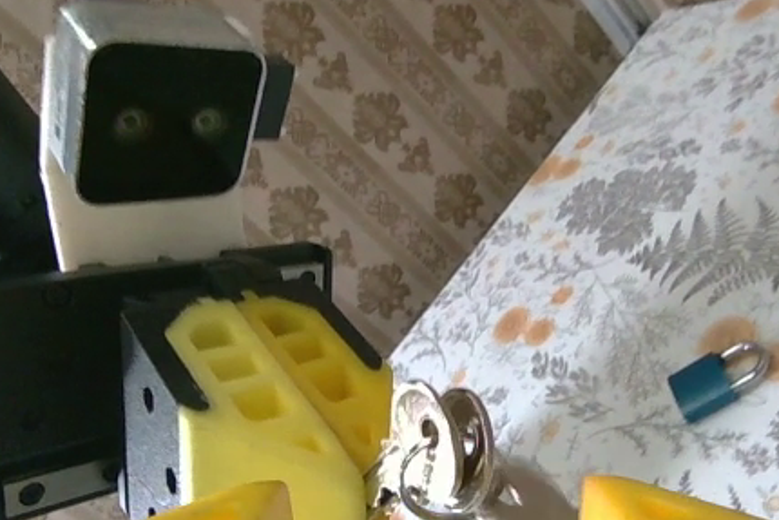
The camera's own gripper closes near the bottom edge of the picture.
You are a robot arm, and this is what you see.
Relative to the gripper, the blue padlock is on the right.
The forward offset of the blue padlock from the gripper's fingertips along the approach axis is 287 millimetres.
